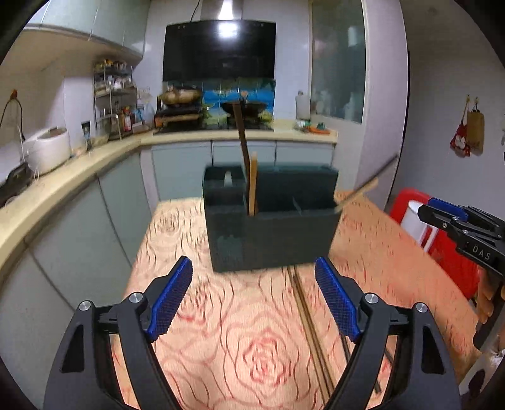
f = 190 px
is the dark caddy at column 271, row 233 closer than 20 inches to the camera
Yes.
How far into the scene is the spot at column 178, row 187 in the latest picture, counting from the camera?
44.7 inches.
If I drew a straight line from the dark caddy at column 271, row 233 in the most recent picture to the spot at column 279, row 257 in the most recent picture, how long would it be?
2.2 inches.
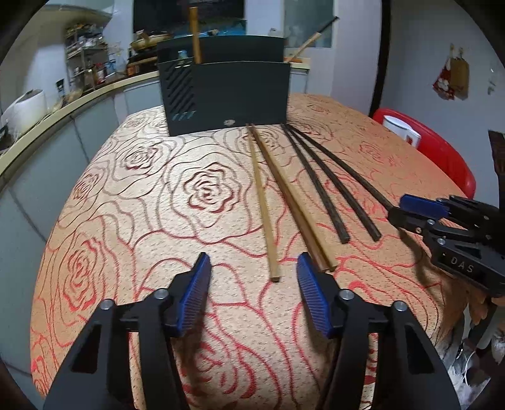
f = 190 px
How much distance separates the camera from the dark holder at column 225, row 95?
10.4 inches.
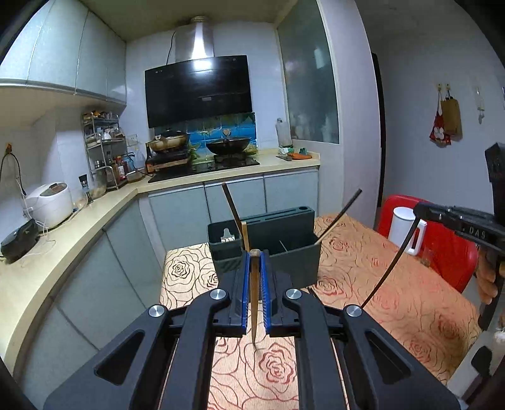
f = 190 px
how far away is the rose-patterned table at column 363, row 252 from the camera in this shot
18.6 inches.
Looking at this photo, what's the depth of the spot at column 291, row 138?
63.8 inches.
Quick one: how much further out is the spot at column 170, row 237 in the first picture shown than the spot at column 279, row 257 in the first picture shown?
3.0 inches.
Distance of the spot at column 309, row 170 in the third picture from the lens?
48.4 inches.
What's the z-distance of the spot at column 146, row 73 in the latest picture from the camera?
43.8 inches.
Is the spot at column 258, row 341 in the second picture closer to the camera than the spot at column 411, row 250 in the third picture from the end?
Yes.
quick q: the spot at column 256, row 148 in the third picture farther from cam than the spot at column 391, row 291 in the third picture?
Yes.
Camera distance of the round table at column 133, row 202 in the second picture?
6.8 inches.
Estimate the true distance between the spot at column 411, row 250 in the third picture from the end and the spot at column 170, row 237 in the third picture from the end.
22.4 inches.
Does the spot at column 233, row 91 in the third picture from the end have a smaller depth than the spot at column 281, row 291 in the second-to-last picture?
No.
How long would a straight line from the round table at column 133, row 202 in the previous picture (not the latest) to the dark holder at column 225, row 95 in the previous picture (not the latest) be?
8.2 inches.
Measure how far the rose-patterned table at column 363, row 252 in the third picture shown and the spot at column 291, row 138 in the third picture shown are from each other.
54.0 inches.
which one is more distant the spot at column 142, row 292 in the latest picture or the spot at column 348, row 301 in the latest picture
The spot at column 142, row 292 in the latest picture.
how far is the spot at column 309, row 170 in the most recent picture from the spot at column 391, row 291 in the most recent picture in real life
39.8 inches.
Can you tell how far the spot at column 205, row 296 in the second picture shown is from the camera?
4.4 inches.
